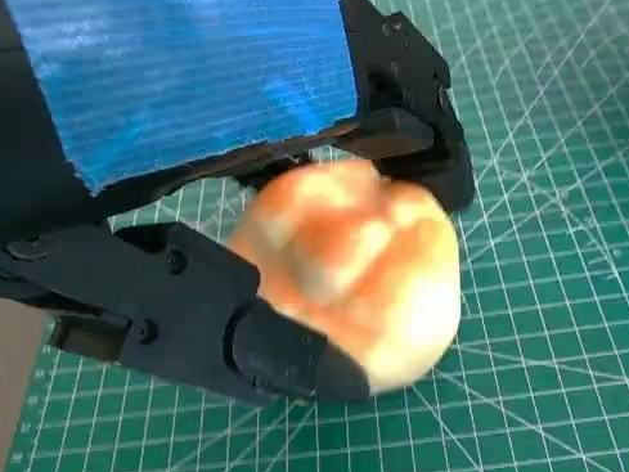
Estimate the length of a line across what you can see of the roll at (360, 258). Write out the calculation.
True size ≈ 6.6 cm
Endpoints: (272, 181), (452, 339)
Size in the image = sqrt((452 - 272)^2 + (339 - 181)^2) = 240 px
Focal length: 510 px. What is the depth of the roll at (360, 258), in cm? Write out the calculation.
Depth = focal length * true size / size in the image = 510 * 6.6 / 240 = 14.0 cm
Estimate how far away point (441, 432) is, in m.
0.150
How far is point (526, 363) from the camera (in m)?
0.157
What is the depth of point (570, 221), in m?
0.183
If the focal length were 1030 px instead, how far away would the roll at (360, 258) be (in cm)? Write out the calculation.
Depth = focal length * true size / size in the image = 1030 * 6.6 / 240 = 28.3 cm
